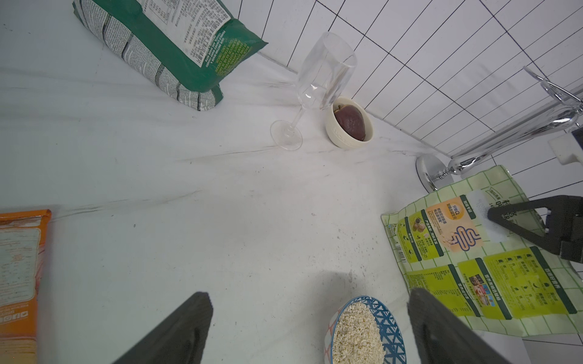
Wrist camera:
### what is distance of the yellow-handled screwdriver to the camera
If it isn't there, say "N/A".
N/A

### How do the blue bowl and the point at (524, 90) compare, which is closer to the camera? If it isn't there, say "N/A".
The blue bowl, I think.

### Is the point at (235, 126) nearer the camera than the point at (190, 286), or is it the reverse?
the point at (190, 286)

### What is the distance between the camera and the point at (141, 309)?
The camera is 0.208 m from the point at (141, 309).

